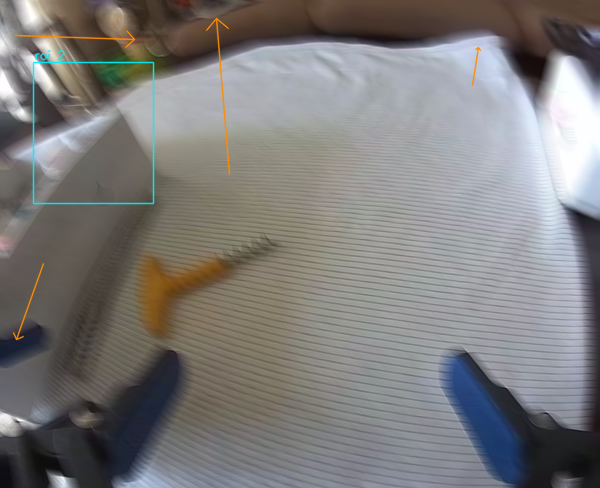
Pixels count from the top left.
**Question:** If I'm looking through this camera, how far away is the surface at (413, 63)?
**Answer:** ~383 mm.

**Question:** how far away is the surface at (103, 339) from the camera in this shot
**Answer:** ~232 mm.

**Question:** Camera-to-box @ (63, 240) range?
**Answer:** ~230 mm.

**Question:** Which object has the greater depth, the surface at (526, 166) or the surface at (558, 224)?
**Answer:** The surface at (526, 166).

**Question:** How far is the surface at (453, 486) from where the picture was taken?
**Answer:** ~124 mm.

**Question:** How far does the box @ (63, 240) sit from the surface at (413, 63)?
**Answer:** ~486 mm.

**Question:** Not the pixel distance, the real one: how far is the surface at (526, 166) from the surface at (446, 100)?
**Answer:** ~134 mm.

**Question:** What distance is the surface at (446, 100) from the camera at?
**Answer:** ~319 mm.

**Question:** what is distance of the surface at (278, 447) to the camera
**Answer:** ~162 mm.

